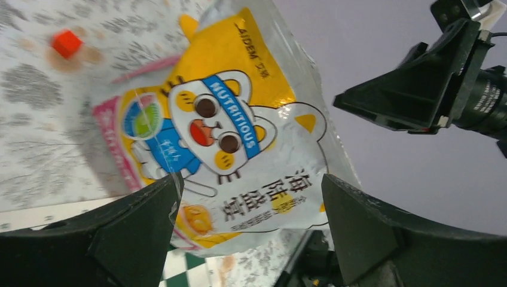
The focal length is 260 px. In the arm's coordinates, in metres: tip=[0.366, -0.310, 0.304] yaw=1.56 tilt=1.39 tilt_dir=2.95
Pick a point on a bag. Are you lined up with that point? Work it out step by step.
Bag: at (224, 122)
Where the gripper would land if lowered straight down: (99, 226)
Error right in the image ≈ 0.043 m
Error up in the image ≈ 0.091 m
Image right, in the arm's axes = (cos(yaw), sin(yaw)) = (cos(1.56), sin(1.56)) = (0.011, 1.000)
Image up, in the arm's axes = (-sin(yaw), cos(yaw)) = (-1.000, 0.011)
Move = error right · image right + error up · image up = 0.043 · (0.011, 1.000) + 0.091 · (-1.000, 0.011) = (-0.091, 0.044) m
Goal = tip + move = (0.366, -0.310) + (-0.091, 0.044) = (0.275, -0.266) m
Length of the move = √((-0.091)² + 0.044²) = 0.101 m
Lined up (within 0.02 m)? 0.101 ≥ 0.02, so no
